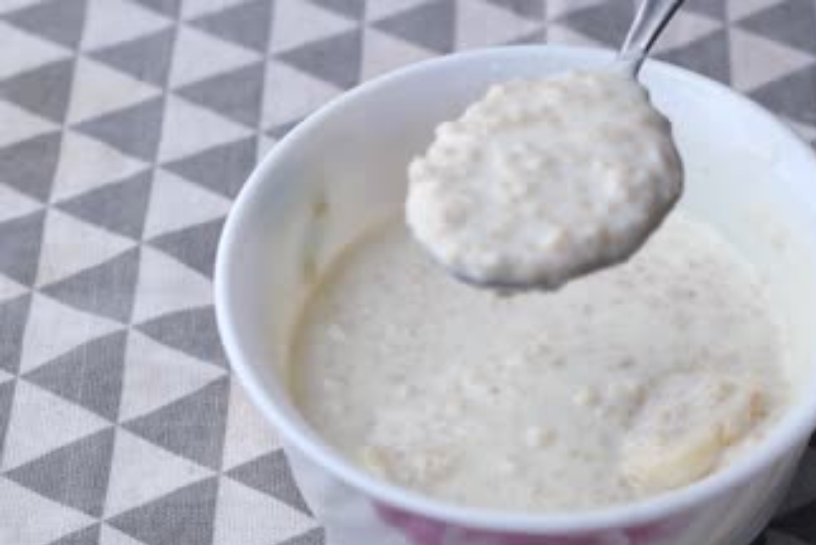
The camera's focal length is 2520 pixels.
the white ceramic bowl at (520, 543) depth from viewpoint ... 43.4 cm
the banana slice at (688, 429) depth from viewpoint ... 46.5 cm
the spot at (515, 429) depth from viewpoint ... 46.5 cm
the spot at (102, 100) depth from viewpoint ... 57.5 cm
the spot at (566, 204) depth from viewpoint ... 44.5 cm
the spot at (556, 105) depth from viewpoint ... 45.9 cm
